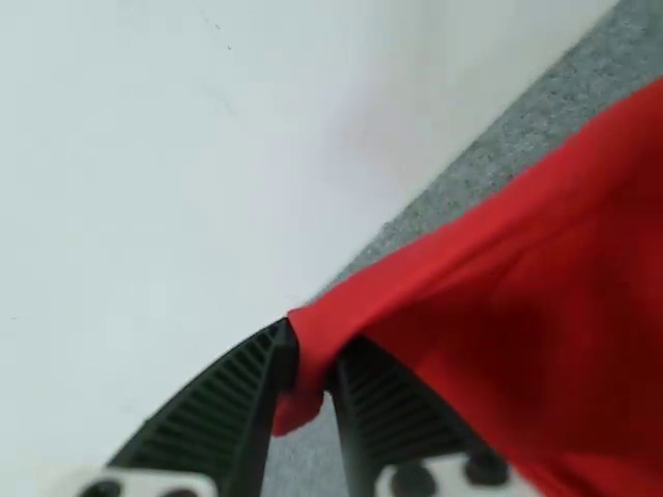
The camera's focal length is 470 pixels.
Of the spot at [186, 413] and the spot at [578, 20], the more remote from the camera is the spot at [578, 20].
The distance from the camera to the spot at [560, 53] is 0.267 meters.
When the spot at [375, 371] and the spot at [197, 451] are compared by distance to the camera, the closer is the spot at [197, 451].
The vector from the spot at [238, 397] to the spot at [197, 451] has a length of 0.016 meters.
